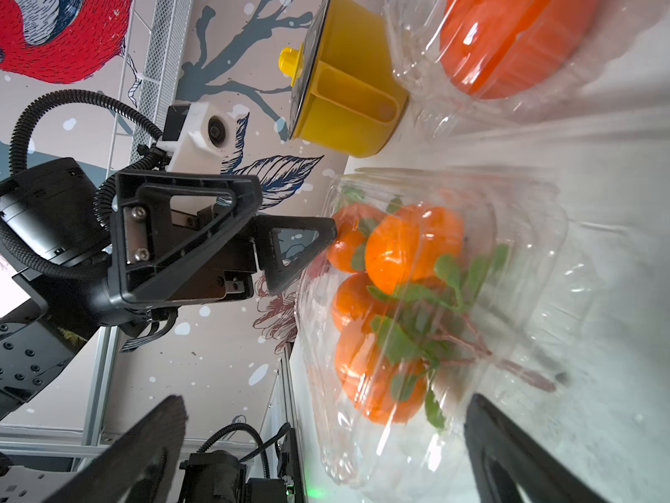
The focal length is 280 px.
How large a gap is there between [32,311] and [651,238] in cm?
36.7

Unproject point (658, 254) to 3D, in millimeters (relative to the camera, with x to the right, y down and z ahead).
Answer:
(122, 1, 111)

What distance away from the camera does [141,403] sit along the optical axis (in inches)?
25.33

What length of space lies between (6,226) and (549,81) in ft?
1.143

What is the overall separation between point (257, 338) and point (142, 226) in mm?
570

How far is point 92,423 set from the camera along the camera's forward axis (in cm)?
59.8

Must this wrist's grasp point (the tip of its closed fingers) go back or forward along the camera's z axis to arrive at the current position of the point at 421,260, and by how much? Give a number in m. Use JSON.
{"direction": "forward", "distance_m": 0.065}

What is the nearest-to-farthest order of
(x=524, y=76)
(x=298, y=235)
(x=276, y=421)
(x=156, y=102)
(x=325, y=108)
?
1. (x=524, y=76)
2. (x=298, y=235)
3. (x=325, y=108)
4. (x=156, y=102)
5. (x=276, y=421)

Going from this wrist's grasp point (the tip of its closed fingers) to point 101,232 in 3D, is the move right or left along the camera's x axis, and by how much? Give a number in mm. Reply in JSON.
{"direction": "left", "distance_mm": 170}

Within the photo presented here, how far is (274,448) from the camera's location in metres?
0.451

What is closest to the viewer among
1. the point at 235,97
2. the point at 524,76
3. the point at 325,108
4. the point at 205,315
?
the point at 524,76

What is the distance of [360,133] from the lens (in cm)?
35.3

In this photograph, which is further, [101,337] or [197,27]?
[101,337]

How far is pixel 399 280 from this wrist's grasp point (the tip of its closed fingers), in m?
0.088

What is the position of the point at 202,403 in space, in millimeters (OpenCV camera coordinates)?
(-327, 347, 680)

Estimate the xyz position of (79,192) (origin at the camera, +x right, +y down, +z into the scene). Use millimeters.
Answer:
(-186, -40, 196)

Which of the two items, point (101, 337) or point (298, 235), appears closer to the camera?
point (298, 235)

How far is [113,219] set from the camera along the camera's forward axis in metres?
0.141

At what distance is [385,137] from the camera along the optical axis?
0.361m

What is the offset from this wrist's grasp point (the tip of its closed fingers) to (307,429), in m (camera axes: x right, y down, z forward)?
(-0.039, 0.197, 0.325)

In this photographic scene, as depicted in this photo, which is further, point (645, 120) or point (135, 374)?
point (135, 374)

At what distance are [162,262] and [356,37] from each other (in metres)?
0.290

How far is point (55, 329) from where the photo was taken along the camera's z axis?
0.672ft

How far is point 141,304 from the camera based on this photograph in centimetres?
14.5

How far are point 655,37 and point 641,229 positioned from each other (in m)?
0.080

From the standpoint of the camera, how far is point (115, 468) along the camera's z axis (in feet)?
0.209

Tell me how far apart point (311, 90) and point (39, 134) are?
0.527m
